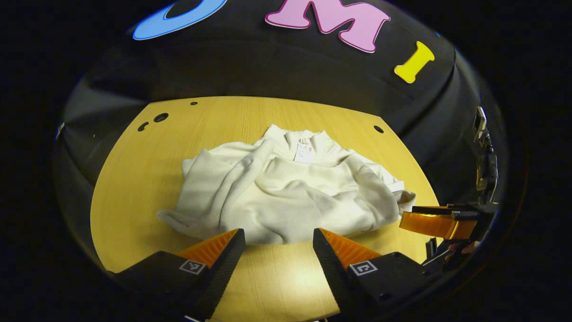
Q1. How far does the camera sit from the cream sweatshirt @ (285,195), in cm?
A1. Roughly 25.6 centimeters.

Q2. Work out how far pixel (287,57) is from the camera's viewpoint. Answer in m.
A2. 0.343 meters, roughly.

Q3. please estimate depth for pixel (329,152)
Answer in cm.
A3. 37.0 centimeters from the camera.

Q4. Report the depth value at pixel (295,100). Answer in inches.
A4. Somewhere near 21.5 inches.

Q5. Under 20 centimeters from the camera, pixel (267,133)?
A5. no

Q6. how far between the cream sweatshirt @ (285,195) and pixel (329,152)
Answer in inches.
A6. Best guess: 7.3 inches.

